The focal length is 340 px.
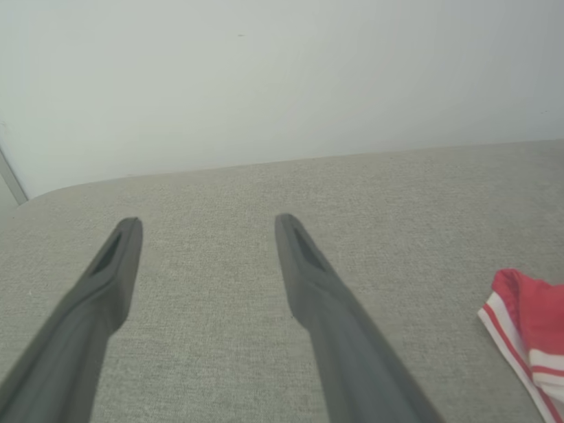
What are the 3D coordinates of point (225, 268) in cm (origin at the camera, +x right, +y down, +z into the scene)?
(-4.7, 4.8, 28.2)

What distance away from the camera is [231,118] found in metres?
0.615

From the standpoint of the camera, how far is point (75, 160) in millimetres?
665

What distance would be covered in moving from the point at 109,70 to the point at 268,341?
0.573 metres

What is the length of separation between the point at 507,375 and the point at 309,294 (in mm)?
182

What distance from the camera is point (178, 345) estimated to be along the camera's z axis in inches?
8.78

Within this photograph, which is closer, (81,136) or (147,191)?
(147,191)

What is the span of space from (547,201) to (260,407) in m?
0.307

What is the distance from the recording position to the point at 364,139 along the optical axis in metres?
0.636

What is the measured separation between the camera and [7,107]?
0.597 meters

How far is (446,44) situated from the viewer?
55.3 cm

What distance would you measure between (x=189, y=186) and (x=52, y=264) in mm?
186

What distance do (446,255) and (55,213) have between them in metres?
0.445

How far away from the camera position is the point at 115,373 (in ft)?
0.683

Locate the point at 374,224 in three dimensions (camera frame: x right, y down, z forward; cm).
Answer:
(8.2, 1.1, 31.9)

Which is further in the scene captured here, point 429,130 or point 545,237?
point 429,130

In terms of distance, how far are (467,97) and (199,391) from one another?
0.613 metres

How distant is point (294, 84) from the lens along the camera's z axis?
1.912 feet

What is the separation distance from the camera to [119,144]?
0.645 meters

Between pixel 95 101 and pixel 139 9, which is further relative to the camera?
pixel 95 101

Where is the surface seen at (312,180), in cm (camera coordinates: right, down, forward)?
(3.6, -3.6, 40.4)

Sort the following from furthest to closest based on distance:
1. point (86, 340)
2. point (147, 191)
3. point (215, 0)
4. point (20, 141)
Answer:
1. point (20, 141)
2. point (215, 0)
3. point (147, 191)
4. point (86, 340)

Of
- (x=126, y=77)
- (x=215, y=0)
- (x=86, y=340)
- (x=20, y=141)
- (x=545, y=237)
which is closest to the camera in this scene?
(x=86, y=340)
